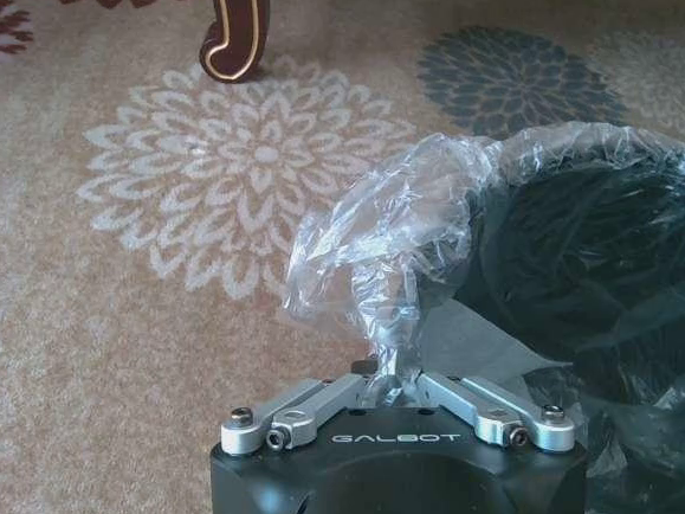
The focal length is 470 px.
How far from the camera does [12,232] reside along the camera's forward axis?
1.695 feet

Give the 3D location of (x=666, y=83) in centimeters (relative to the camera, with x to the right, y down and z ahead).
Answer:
(62.5, -33.4, 87.4)

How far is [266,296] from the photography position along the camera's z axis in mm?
513

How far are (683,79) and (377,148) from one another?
0.686 m

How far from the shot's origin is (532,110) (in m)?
0.767

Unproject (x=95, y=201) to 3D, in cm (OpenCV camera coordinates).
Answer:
(-29.0, -6.4, 55.3)

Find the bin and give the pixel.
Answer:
(603, 278)

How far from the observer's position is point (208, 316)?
49.2cm

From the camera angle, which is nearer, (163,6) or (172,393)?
(172,393)

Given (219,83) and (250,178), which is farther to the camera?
(219,83)

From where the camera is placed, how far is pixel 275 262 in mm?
539

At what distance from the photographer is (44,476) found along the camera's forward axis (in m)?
0.393

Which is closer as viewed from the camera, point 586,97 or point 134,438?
point 134,438

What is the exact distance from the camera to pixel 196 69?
711 mm

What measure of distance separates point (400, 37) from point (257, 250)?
525 mm

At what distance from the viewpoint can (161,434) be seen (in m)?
0.422

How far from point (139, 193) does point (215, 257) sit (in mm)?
133

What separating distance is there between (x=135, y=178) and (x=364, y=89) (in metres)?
0.371
